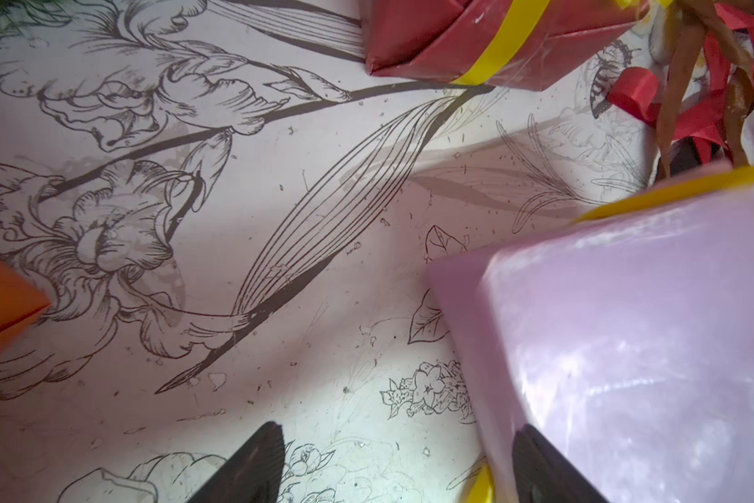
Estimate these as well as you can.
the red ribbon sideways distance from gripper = 259 millimetres right
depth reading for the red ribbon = 259 millimetres
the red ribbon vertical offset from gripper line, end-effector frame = 82 millimetres up
